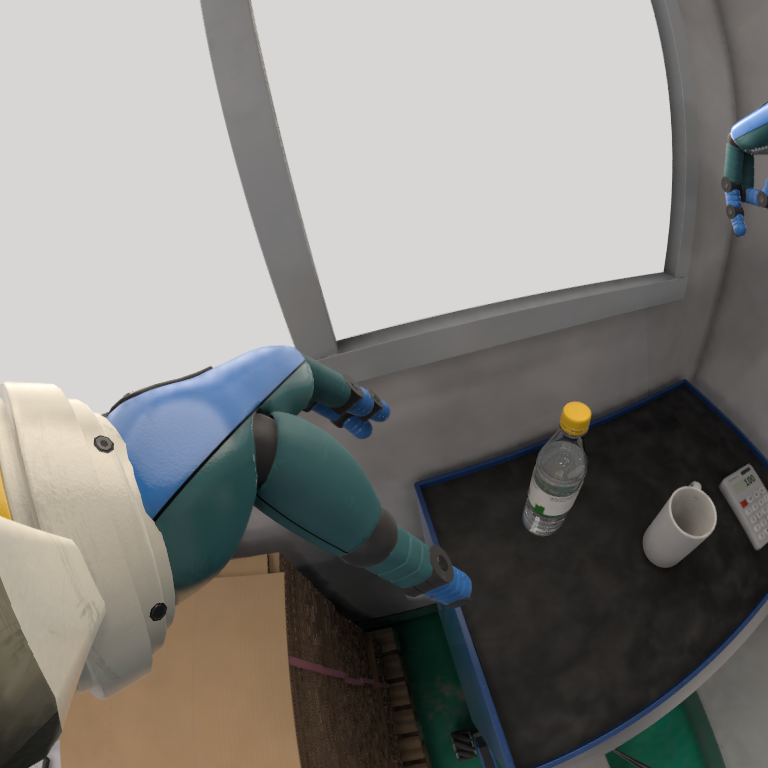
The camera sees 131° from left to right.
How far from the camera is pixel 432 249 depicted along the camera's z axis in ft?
1.041

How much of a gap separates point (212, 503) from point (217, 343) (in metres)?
0.314

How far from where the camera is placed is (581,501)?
0.428 metres

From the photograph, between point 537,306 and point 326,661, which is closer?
point 537,306

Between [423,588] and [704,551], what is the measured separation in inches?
20.42

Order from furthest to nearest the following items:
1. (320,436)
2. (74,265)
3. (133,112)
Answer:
1. (74,265)
2. (133,112)
3. (320,436)

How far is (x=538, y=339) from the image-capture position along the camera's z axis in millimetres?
414

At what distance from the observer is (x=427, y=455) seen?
1.638 feet

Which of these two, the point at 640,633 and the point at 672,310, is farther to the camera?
the point at 672,310

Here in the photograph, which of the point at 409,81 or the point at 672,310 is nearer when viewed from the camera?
the point at 409,81

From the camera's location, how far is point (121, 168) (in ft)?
0.655

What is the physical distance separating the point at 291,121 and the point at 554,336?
0.403 m

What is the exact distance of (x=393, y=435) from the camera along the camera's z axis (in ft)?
1.510

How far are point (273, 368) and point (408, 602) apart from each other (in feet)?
3.576

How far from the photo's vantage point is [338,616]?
0.648 meters

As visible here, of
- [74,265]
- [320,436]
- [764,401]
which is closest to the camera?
[320,436]

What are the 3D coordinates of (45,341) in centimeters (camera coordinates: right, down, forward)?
(-42.0, -5.3, 26.4)

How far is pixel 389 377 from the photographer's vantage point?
40.3cm

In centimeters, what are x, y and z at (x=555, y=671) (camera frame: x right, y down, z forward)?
(19.9, 33.4, 25.3)

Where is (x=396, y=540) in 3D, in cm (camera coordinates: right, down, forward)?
(0.4, 5.0, 10.0)

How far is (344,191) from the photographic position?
0.269 m

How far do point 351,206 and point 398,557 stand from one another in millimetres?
285

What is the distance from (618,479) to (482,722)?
0.466 m
